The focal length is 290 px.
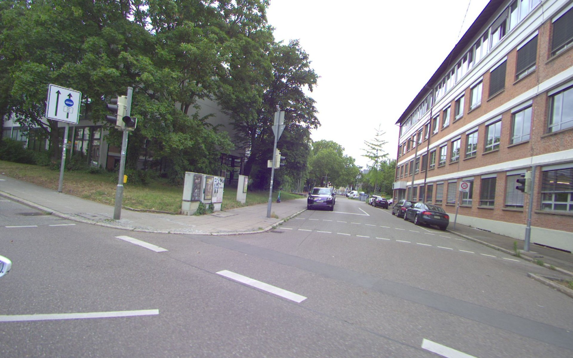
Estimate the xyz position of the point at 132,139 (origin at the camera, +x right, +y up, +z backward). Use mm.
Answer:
(-7556, 2219, -14369)

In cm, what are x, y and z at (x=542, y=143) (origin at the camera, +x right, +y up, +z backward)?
(1286, 214, -1488)

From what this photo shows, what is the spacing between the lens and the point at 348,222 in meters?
14.8

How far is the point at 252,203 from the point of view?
63.1 ft

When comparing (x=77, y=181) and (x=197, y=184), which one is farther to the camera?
(x=77, y=181)

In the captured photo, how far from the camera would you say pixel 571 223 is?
493 inches

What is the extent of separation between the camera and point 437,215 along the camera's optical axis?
682 inches

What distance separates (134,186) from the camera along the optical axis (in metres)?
15.6

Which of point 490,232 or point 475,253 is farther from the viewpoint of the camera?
point 490,232

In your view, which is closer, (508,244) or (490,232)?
(508,244)

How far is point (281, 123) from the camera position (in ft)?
43.6

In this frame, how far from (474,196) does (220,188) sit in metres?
18.9

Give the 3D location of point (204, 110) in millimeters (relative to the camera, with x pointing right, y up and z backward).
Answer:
(-8624, 7663, -30643)

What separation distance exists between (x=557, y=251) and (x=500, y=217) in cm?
563

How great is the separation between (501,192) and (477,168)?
12.4 ft

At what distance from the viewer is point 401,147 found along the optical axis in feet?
169

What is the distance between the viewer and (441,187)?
29102mm

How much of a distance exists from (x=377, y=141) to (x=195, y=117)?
34578 mm

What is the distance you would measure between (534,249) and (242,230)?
12.4 meters

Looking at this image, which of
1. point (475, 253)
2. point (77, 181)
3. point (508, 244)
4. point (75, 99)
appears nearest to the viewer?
point (475, 253)

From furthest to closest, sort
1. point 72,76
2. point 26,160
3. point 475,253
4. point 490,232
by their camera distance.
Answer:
point 26,160 → point 490,232 → point 72,76 → point 475,253

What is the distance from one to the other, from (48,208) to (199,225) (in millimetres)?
4232

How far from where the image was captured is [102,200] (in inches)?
423
